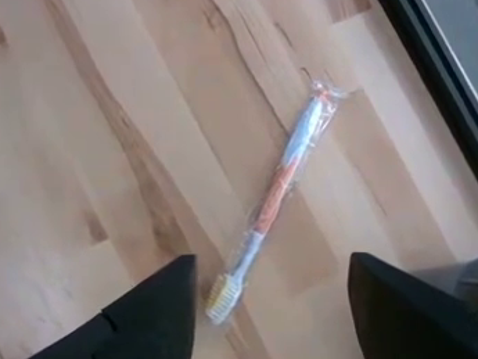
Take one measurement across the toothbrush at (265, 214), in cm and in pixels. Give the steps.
Actual size ≈ 19.0 cm
Endpoints: (212, 320), (330, 88)
Apparent size = √((330 - 212)² + (320 - 88)²) = 260 px
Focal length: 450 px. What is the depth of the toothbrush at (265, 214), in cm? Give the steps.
Depth = focal length · actual size / apparent size = 450 · 19.0 / 260 = 32.9 cm
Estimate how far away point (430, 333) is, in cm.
7.1
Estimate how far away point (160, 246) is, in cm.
29.7
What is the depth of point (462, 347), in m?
0.064
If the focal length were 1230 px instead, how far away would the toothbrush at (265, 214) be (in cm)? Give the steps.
Depth = focal length · actual size / apparent size = 1230 · 19.0 / 260 = 89.9 cm
